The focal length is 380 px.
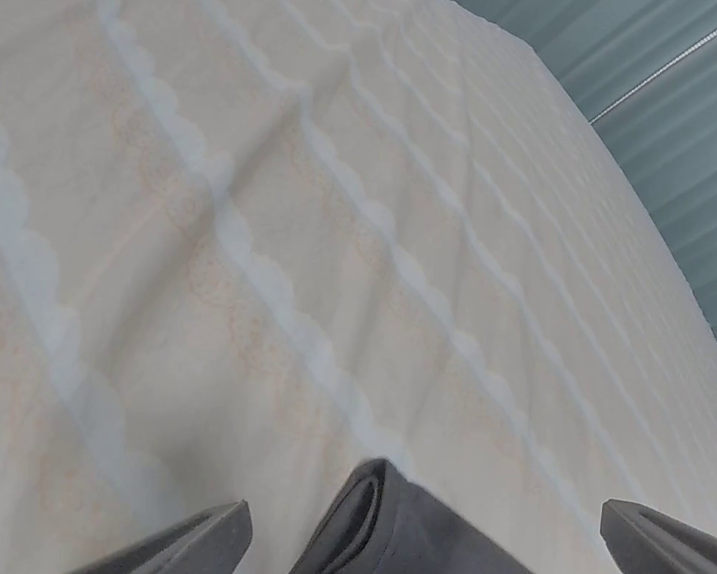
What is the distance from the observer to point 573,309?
0.968 feet

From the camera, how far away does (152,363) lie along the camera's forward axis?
111 millimetres

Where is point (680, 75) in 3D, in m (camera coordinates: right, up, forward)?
(1.053, 0.764, 0.925)

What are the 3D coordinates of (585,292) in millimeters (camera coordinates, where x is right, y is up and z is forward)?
(220, -2, 331)

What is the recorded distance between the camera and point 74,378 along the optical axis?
0.096 m

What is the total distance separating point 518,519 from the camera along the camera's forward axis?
0.523 feet

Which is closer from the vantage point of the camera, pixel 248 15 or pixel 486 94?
pixel 248 15

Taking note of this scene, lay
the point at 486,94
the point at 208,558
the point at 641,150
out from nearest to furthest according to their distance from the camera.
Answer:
1. the point at 208,558
2. the point at 486,94
3. the point at 641,150

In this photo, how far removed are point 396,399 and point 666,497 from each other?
0.332 metres

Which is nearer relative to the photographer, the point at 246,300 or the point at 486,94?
the point at 246,300

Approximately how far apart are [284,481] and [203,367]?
46mm

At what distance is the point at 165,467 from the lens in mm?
99

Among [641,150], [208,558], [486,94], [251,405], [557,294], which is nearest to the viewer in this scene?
[208,558]

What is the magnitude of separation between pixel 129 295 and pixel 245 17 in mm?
211

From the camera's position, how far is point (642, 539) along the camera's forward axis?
2.23 inches

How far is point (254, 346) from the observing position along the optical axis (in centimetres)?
13.6

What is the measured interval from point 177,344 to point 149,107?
0.108m

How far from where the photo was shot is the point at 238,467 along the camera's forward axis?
0.366ft

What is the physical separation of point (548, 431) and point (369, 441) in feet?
0.430

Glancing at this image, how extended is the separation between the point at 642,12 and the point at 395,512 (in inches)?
63.41

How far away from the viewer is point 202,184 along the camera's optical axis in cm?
15.1

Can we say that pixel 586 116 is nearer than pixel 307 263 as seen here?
No

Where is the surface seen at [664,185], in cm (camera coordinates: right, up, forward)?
(109.1, 40.2, 109.7)
